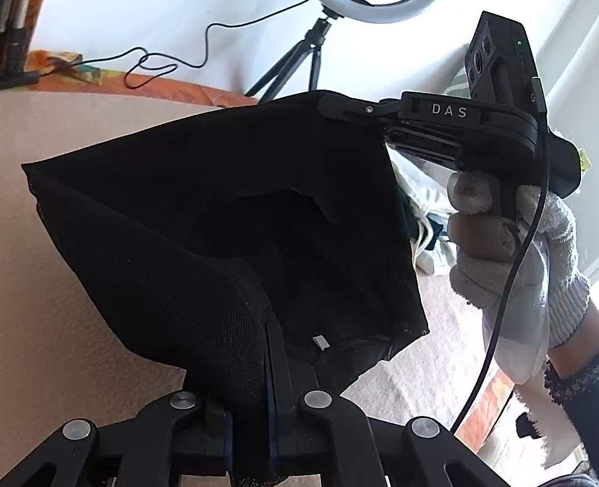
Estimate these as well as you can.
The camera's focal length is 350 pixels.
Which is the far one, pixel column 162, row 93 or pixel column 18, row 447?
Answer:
pixel column 162, row 93
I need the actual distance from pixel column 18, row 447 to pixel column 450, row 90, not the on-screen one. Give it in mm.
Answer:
around 1043 mm
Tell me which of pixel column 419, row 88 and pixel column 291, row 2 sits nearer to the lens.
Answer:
pixel column 291, row 2
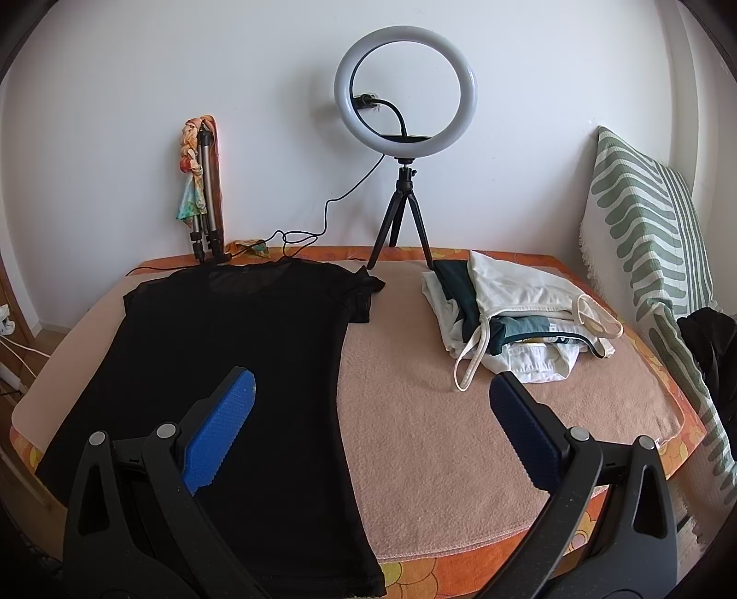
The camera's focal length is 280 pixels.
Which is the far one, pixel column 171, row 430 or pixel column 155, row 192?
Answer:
pixel column 155, row 192
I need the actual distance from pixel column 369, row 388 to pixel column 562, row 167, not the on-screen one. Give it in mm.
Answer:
around 711 mm
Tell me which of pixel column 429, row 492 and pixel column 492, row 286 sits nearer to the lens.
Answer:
pixel column 429, row 492
